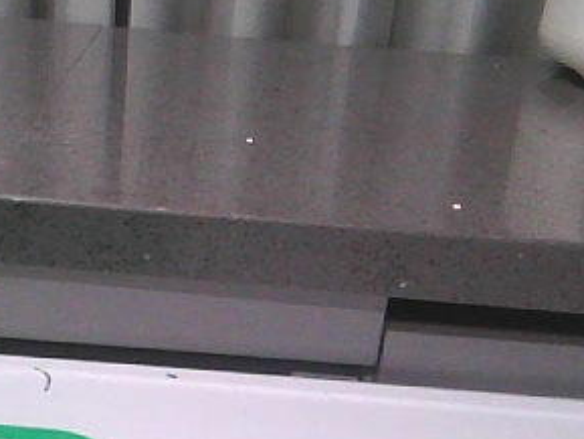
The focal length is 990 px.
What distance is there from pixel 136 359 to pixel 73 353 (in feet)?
0.119

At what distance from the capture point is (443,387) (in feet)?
1.913

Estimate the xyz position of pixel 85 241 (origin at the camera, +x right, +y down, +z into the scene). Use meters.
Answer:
(-0.109, 0.011, 0.519)

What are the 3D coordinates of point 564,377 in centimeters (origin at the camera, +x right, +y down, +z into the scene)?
(15.3, 9.0, 58.6)

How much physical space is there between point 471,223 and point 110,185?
0.651ft

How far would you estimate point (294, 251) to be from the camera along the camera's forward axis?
1.742 feet

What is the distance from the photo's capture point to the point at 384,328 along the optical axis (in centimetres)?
57.1

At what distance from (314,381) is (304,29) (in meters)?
0.659

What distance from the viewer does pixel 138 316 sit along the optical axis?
55.1cm

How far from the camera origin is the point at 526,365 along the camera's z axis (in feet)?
1.906

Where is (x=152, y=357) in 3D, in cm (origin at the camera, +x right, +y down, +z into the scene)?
(-8.0, 7.9, 56.5)

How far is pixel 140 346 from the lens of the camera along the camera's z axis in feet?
1.842

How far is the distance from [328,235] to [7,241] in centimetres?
17.0

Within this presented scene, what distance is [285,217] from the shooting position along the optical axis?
0.531 metres

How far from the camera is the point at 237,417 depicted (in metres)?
0.514

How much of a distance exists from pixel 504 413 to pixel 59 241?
258 mm

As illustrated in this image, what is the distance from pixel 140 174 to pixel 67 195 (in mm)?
61

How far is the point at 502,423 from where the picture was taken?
544 millimetres
